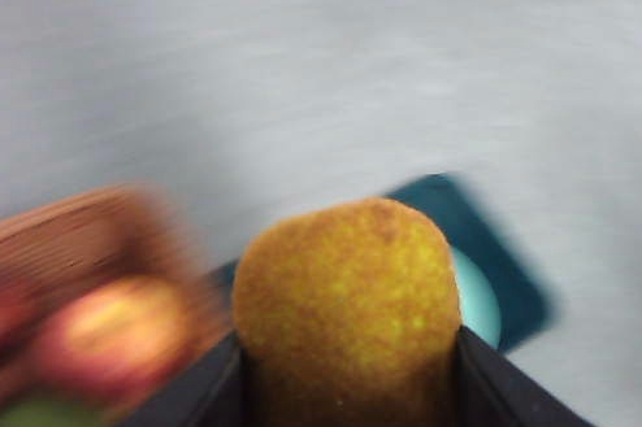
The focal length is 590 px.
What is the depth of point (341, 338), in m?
0.099
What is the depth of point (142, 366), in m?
0.353
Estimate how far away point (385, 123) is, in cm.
56.8
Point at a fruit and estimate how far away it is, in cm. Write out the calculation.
Position in the image: (347, 317)
Edges: (248, 361), (453, 354)
Size in pixels = √((453 − 248)² + (361 − 354)²) = 205 px
Actual size ≈ 3.8 cm
Depth = focal length × actual size / size in pixels = 590 × 3.8 / 205 = 10.9 cm
